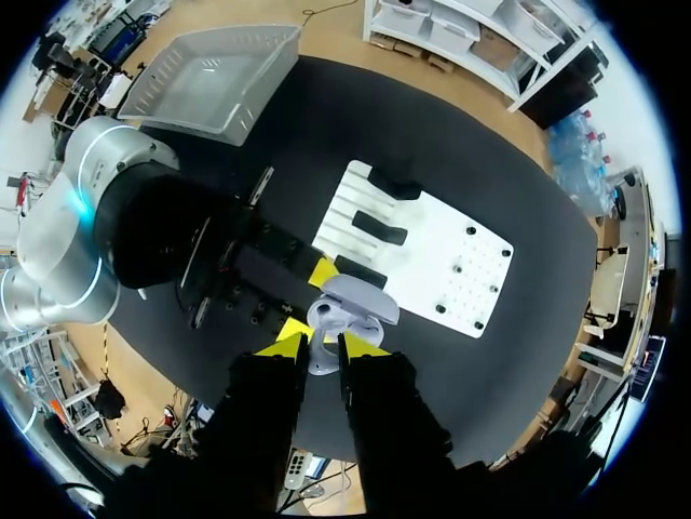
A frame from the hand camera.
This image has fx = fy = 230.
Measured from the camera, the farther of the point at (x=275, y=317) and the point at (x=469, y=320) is the point at (x=469, y=320).
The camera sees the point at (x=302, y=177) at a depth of 306 millimeters.
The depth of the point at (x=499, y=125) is 1024 millimeters.
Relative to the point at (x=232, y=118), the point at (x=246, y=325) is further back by 66 millimeters.
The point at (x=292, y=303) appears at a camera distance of 305 millimeters.
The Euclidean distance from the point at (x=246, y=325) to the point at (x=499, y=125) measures 1704 millimeters.
